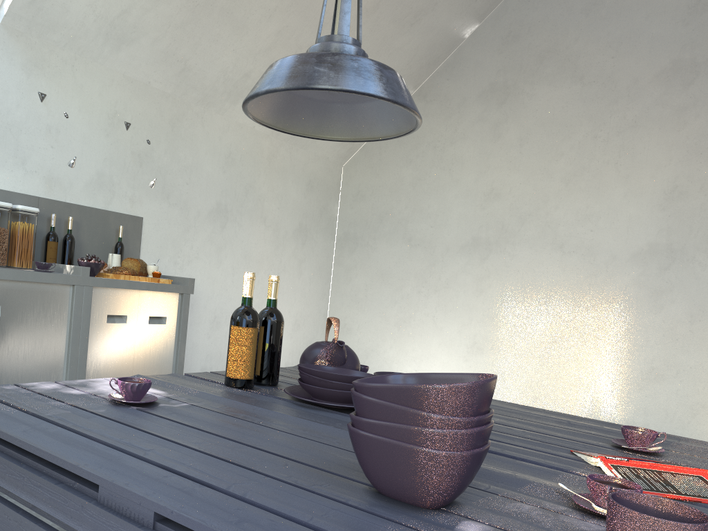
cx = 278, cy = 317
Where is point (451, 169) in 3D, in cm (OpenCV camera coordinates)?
(152, -130, 530)

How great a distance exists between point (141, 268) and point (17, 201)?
2.56 ft

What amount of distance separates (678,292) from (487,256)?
54.6 inches

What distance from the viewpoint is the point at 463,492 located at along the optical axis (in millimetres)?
1019

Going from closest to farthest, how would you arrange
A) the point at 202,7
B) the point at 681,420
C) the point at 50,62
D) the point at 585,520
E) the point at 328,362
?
the point at 585,520 < the point at 328,362 < the point at 50,62 < the point at 202,7 < the point at 681,420

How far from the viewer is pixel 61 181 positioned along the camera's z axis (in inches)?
144

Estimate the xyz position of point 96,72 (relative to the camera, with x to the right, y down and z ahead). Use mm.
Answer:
(-1118, -1514, 3749)

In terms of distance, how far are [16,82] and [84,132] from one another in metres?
0.47

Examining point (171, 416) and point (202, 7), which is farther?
point (202, 7)

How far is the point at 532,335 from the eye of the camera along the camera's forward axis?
4848 millimetres

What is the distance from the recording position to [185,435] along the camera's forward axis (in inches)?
47.0

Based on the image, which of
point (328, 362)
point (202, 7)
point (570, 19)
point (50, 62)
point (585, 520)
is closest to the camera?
point (585, 520)

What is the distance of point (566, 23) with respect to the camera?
15.6 ft

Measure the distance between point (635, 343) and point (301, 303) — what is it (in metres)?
2.73

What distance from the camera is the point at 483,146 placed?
16.8 feet

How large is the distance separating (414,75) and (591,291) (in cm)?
237

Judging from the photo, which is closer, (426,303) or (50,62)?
(50,62)

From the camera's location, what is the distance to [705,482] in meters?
1.20

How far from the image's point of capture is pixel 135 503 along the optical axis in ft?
2.82

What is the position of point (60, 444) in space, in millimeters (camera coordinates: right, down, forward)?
(-381, 221, 1046)

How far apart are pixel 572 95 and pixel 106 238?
3709 millimetres

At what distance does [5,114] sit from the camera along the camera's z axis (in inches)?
131

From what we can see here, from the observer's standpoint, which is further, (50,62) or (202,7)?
(202,7)
